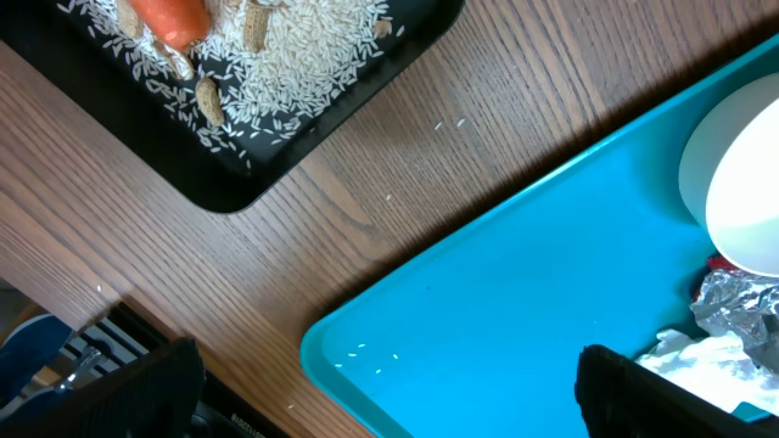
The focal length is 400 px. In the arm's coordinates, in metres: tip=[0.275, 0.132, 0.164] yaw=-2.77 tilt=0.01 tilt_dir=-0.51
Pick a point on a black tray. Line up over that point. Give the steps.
Black tray: pixel (44, 32)
Going straight down, the gripper lands at: (392, 154)
Gap right in the picture: about -0.193 m
Gap up in the picture: about 0.070 m
Picture right, in the arm's axes = (cos(yaw), sin(yaw)) = (cos(-2.77), sin(-2.77)) = (-0.932, -0.363)
Picture up, in the arm's axes = (-sin(yaw), cos(yaw)) = (0.363, -0.932)
Move = gap right * picture right + gap up * picture up = -0.193 * (-0.932, -0.363) + 0.070 * (0.363, -0.932) = (0.205, 0.005) m
Target = tip + move = (0.275, 0.132) + (0.205, 0.005) = (0.480, 0.137) m
Length of the move = sqrt(0.205^2 + 0.005^2) = 0.205 m
Lined up before the move (within 0.02 m)? 0.205 >= 0.02, so no
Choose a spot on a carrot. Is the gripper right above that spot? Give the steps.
Carrot: pixel (174, 18)
Going straight down, the gripper lands at: (392, 154)
Gap right in the picture: about -0.103 m
Gap up in the picture: about 0.077 m
Picture right, in the arm's axes = (cos(yaw), sin(yaw)) = (cos(-2.77), sin(-2.77)) = (-0.932, -0.363)
Picture up, in the arm's axes = (-sin(yaw), cos(yaw)) = (0.363, -0.932)
Move = gap right * picture right + gap up * picture up = -0.103 * (-0.932, -0.363) + 0.077 * (0.363, -0.932) = (0.124, -0.034) m
Target = tip + move = (0.275, 0.132) + (0.124, -0.034) = (0.399, 0.098) m
Length of the move = sqrt(0.124^2 + (-0.034)^2) = 0.129 m
Lined up (within 0.02 m)? 0.129 >= 0.02, so no
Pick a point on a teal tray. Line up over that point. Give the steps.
Teal tray: pixel (566, 274)
Going straight down, the gripper lands at: (392, 154)
Gap right in the picture: about 0.126 m
Gap up in the picture: about -0.087 m
Picture right, in the arm's axes = (cos(yaw), sin(yaw)) = (cos(-2.77), sin(-2.77)) = (-0.932, -0.363)
Picture up, in the arm's axes = (-sin(yaw), cos(yaw)) = (0.363, -0.932)
Move = gap right * picture right + gap up * picture up = 0.126 * (-0.932, -0.363) + (-0.087) * (0.363, -0.932) = (-0.149, 0.035) m
Target = tip + move = (0.275, 0.132) + (-0.149, 0.035) = (0.126, 0.167) m
Length of the move = sqrt((-0.149)^2 + 0.035^2) = 0.153 m
Lined up before the move (within 0.02 m)? 0.153 >= 0.02, so no
